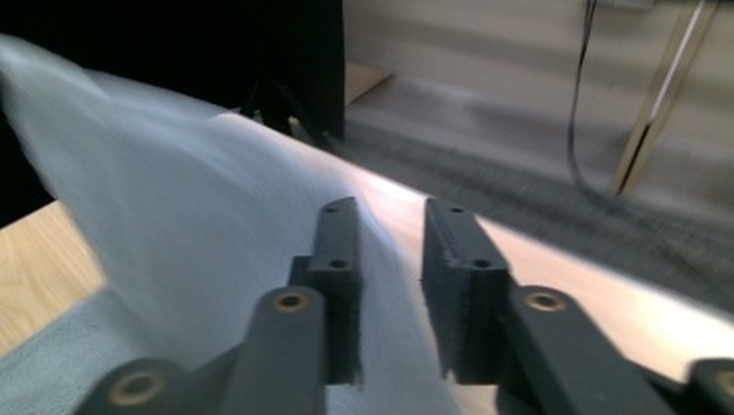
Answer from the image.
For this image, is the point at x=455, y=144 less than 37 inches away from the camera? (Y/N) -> N
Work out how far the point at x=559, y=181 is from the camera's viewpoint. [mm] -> 1484 millimetres
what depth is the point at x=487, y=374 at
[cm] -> 8.2 centimetres
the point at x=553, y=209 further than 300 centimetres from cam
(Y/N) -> N
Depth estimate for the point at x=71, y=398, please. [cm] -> 32.8 centimetres
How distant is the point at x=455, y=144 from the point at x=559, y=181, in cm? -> 40.7 centimetres
